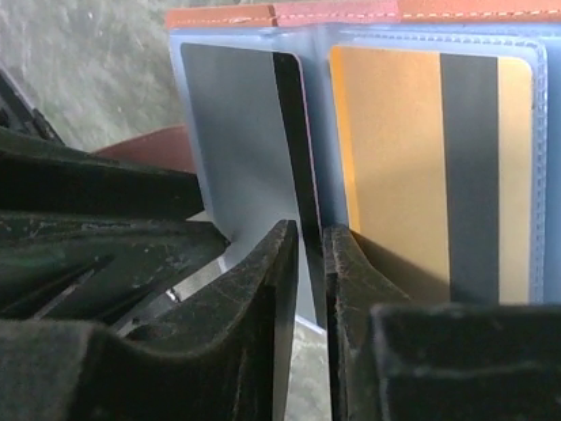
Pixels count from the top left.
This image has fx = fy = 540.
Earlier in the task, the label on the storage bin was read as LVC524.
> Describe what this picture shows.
A black gripper is reaching toward a light blue holder with an orange-pink edge, which holds a grey card and a gold card, each with a black stripe.
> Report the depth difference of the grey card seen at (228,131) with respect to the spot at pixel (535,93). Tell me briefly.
My estimate is 8.1 cm.
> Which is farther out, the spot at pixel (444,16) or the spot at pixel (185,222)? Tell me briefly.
The spot at pixel (185,222), by depth.
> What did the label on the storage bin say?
LVC524
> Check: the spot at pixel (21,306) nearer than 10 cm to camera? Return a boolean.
false
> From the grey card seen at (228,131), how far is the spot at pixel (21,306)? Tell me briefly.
~7.9 cm
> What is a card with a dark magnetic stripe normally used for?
It is normally swiped or inserted in a reader, for example to make a payment.
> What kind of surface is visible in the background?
It is a plain grey, slightly mottled surface.
